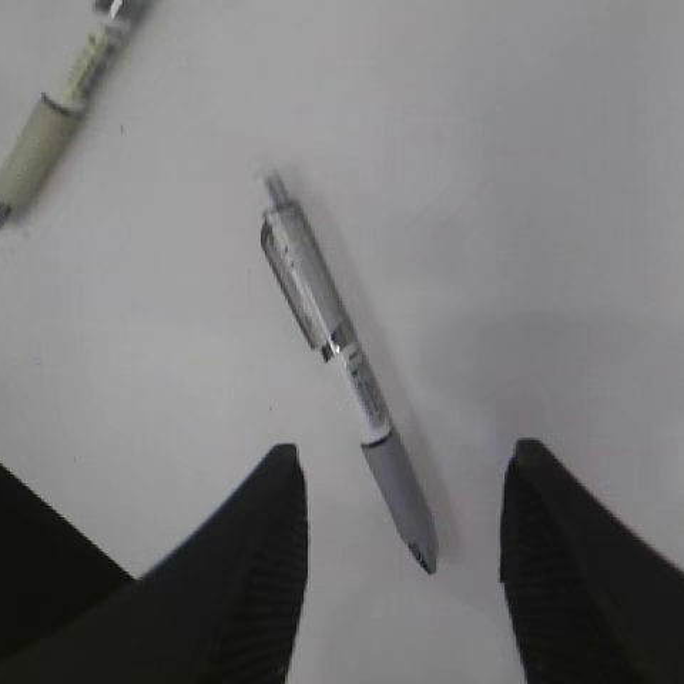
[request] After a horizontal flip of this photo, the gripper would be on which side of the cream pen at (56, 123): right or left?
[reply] left
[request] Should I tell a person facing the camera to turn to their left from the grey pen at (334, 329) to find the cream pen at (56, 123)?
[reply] no
